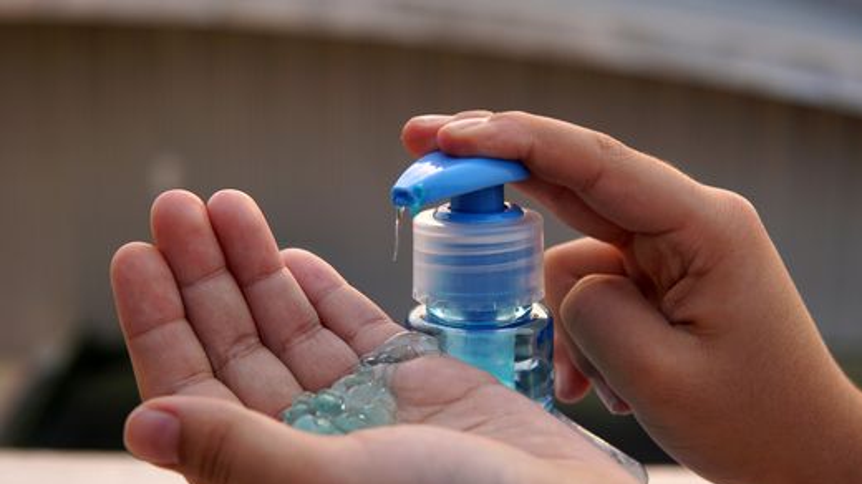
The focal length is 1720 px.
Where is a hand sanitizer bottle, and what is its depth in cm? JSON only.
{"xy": [484, 275], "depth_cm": 45.0}
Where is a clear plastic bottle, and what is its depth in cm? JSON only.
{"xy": [498, 343], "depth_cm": 46.6}
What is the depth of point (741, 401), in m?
0.49
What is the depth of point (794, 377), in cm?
48.9
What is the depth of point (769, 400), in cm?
48.8
